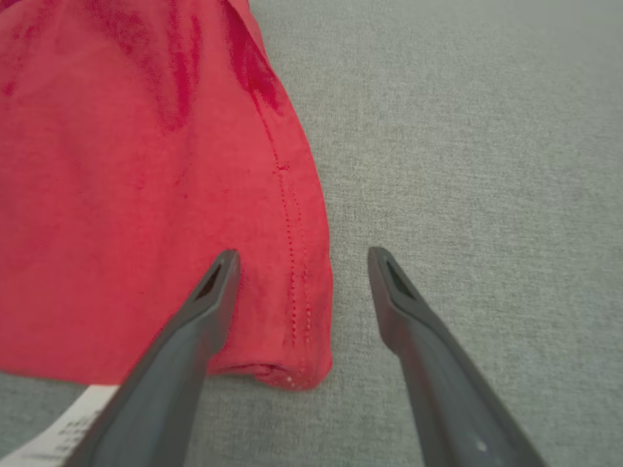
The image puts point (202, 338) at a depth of 74 millimetres.
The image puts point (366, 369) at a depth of 115 millimetres.
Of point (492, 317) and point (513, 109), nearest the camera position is point (492, 317).
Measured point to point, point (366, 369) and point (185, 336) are 70 millimetres apart.
